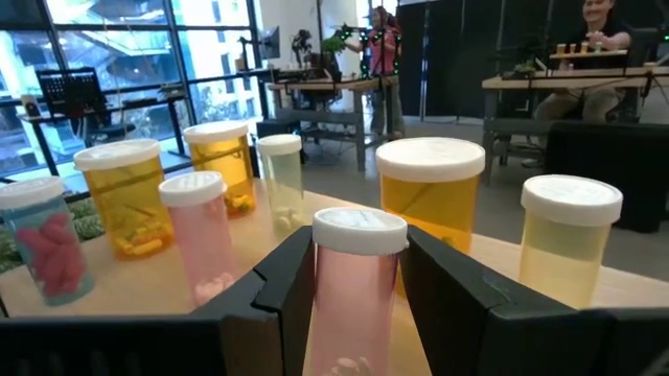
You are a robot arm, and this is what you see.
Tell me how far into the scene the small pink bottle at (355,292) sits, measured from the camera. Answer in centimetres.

about 9.0cm

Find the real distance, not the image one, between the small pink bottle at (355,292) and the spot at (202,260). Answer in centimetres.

about 9.1cm

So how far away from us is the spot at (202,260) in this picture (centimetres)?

about 15.3cm

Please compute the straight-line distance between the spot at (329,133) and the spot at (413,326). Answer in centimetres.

about 329.5cm

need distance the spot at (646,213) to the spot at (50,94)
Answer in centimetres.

about 455.3cm

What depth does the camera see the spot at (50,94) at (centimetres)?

about 303.7cm

